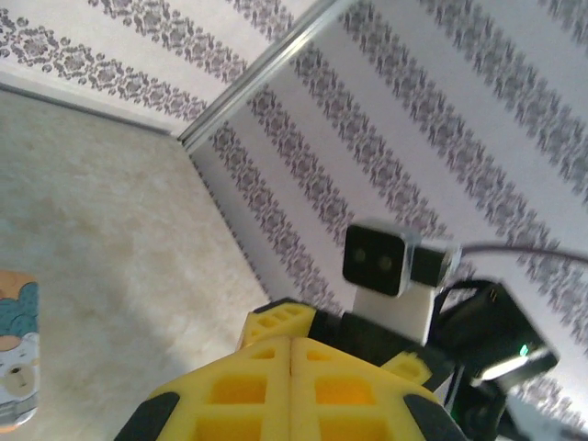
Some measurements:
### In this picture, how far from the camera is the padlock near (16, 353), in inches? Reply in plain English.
The depth of the padlock near (16, 353) is 11.3 inches.

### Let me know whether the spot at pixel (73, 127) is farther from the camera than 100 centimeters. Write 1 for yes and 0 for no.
0

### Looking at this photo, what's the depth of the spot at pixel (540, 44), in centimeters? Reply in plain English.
The spot at pixel (540, 44) lies at roughly 61.6 centimeters from the camera.

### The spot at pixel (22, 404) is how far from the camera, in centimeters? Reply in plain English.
Looking through the camera, the spot at pixel (22, 404) is about 27.1 centimeters away.

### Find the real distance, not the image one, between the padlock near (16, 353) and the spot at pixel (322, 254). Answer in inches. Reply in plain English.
The direct distance between the padlock near (16, 353) and the spot at pixel (322, 254) works out to 23.0 inches.

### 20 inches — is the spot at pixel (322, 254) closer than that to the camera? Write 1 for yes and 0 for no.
0

